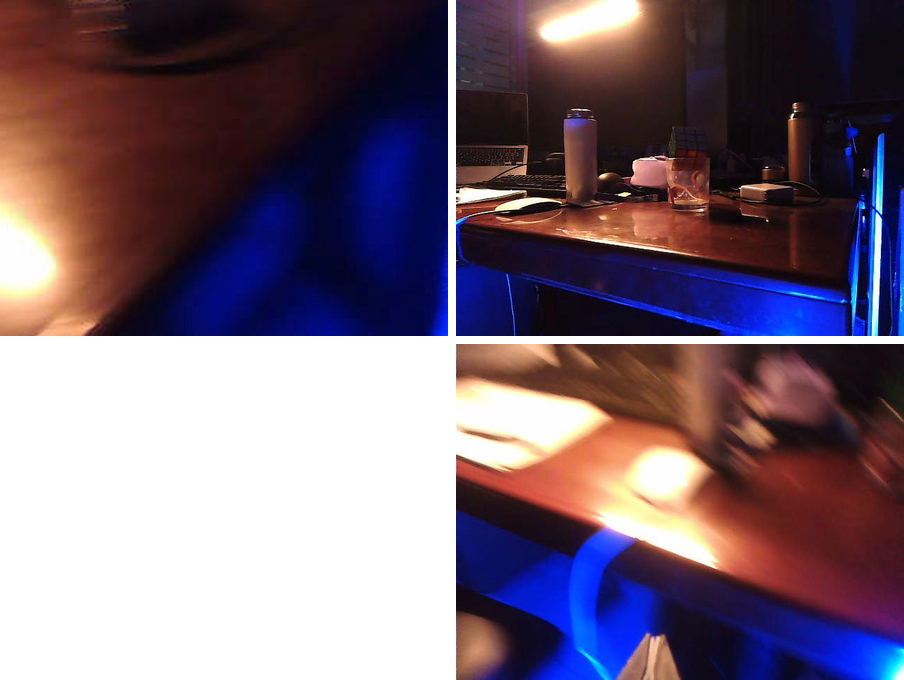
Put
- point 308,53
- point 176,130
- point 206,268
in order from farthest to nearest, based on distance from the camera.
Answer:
point 308,53, point 176,130, point 206,268

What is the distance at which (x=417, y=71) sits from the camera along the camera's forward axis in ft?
1.372

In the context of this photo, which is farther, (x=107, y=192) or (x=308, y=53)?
(x=308, y=53)

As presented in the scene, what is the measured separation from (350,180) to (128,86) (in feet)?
0.425

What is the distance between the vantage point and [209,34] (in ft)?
1.379

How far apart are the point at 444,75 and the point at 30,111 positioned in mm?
257

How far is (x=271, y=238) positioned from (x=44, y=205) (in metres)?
0.101

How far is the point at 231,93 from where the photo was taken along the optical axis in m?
0.367

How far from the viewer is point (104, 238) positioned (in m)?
0.285

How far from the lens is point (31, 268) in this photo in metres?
0.274

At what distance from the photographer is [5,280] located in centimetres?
27.0

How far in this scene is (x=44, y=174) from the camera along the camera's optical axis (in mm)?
324

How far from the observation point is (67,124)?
0.357m

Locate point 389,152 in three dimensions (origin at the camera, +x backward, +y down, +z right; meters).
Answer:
(-0.415, -0.009, 0.097)

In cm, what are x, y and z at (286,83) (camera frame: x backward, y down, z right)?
(-37.0, -4.4, 3.3)

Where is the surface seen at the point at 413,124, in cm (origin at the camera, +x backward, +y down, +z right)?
(-43.2, -2.7, 11.5)

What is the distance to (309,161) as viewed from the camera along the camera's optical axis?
13.23 inches

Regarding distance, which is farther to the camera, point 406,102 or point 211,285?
point 406,102

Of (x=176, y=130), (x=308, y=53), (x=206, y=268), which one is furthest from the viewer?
(x=308, y=53)

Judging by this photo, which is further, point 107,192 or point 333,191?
point 333,191

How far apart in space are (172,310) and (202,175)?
67mm

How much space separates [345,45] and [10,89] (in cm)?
18.7

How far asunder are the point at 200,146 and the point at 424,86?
17.0cm
